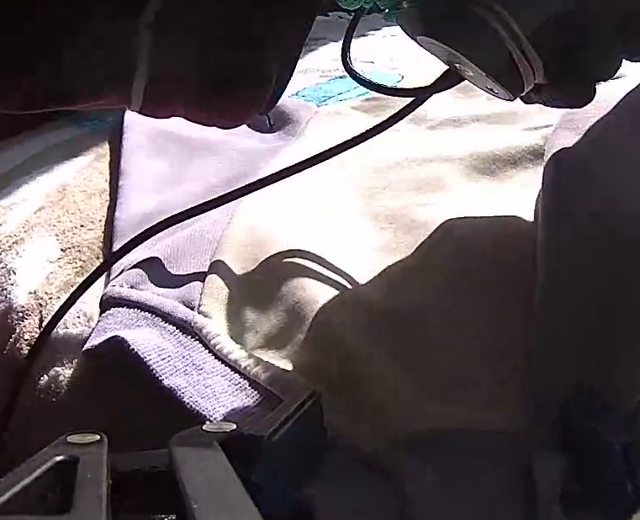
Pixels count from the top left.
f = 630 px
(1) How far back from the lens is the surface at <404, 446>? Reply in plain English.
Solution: Roughly 5.8in.
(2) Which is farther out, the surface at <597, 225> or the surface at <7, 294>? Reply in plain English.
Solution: The surface at <7, 294> is deeper.
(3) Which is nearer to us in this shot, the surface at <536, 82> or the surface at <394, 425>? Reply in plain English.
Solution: The surface at <394, 425> is nearer.
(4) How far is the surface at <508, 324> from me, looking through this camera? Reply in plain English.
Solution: Around 7.0in.
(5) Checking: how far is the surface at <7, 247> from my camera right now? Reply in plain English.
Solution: The surface at <7, 247> sits about 12.6in away.
